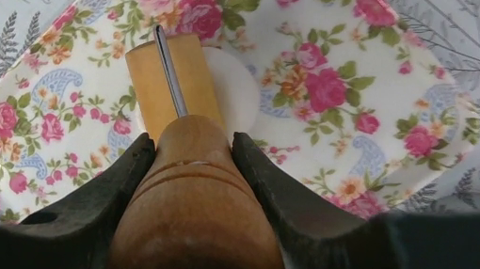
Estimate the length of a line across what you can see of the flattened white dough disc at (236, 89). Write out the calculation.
Actual span ≈ 5.0 cm
Endpoints: (225, 51), (248, 131)
Span in pixels = √((248 - 225)² + (131 - 51)²) = 83 px
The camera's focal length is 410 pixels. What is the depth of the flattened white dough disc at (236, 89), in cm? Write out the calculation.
Depth = focal length × actual span / span in pixels = 410 × 5.0 / 83 = 24.7 cm
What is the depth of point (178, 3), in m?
0.251
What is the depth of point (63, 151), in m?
0.280
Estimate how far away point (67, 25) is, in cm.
25.8
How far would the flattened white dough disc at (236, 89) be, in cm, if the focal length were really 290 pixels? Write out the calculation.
Depth = focal length × actual span / span in pixels = 290 × 5.0 / 83 = 17.5 cm
